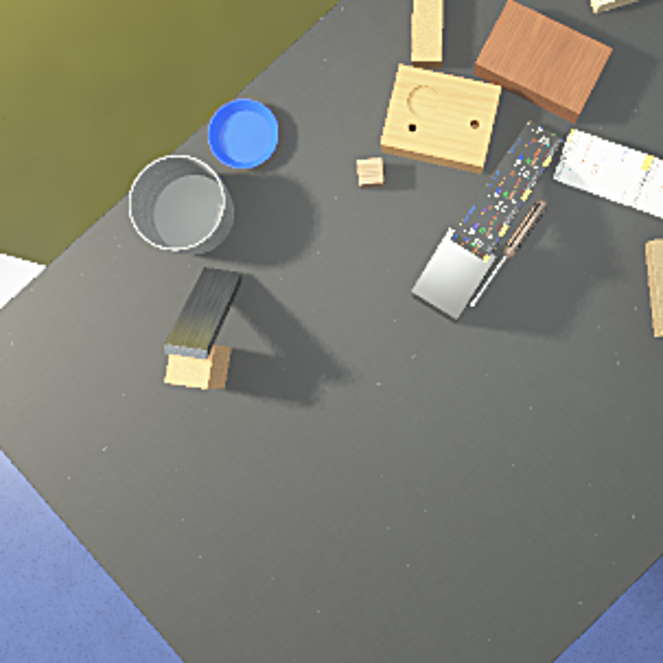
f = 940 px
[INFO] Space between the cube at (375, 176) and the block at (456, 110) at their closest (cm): 1.3
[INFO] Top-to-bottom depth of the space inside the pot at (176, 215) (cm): 7.2
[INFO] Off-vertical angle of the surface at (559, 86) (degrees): 89
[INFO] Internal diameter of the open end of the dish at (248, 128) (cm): 8.0
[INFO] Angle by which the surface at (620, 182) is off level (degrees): 43
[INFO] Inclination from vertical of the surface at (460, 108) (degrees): 89
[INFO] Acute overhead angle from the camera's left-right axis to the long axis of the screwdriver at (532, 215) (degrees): 55
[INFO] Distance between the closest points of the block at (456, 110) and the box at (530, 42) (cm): 1.0
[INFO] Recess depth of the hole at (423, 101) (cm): 0.3
